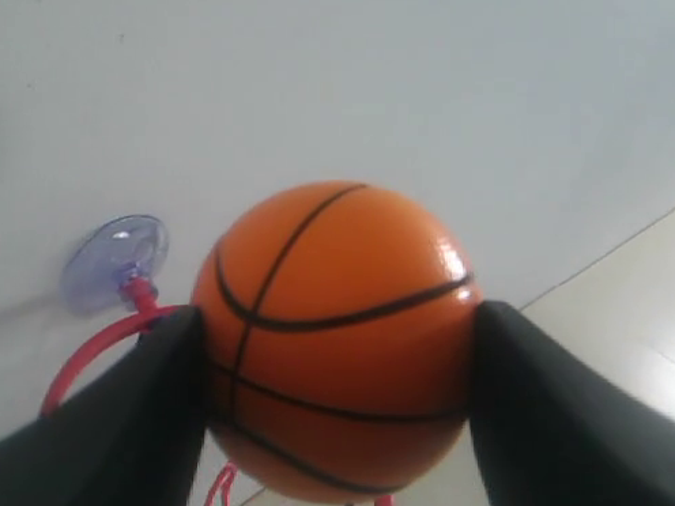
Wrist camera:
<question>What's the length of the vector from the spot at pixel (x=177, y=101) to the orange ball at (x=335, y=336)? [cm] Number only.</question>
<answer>12.1</answer>
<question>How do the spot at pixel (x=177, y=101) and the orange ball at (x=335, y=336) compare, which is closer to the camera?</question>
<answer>orange ball at (x=335, y=336)</answer>
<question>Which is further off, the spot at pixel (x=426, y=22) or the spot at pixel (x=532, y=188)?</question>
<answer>spot at pixel (x=532, y=188)</answer>
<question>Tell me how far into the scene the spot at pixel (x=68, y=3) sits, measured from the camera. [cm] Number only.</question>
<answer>16.0</answer>
